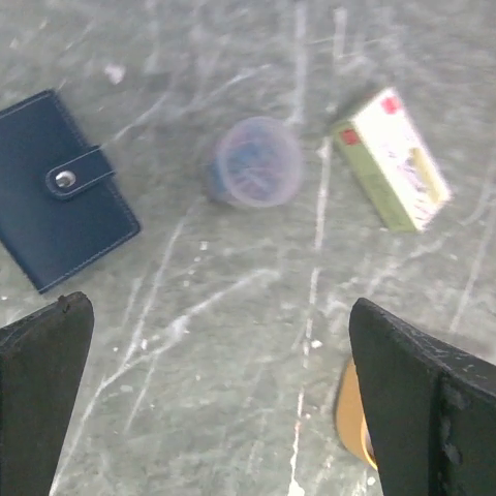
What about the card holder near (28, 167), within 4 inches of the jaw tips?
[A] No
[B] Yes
A
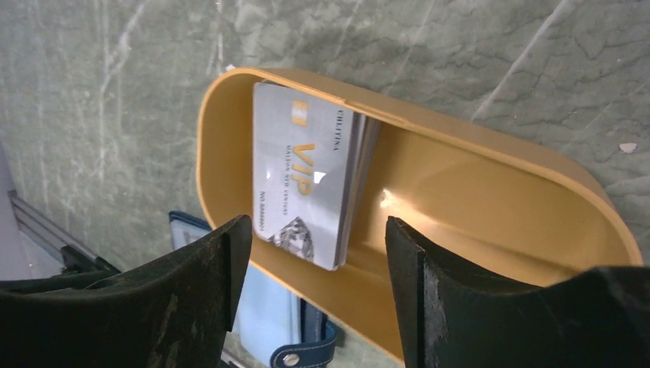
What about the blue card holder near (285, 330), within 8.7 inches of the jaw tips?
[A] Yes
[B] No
A
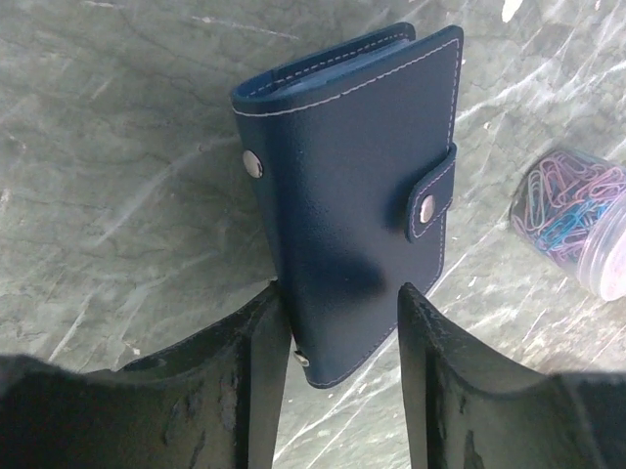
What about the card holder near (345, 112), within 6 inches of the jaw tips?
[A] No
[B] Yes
B
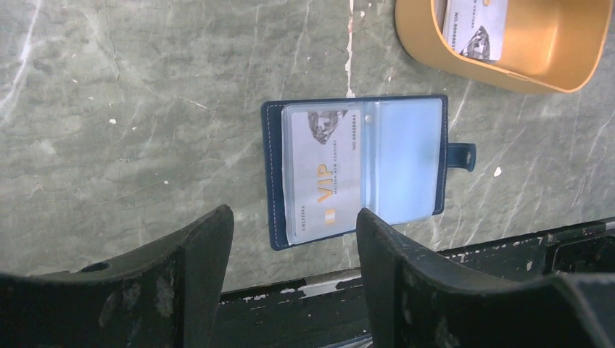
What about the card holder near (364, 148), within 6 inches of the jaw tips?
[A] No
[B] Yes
B
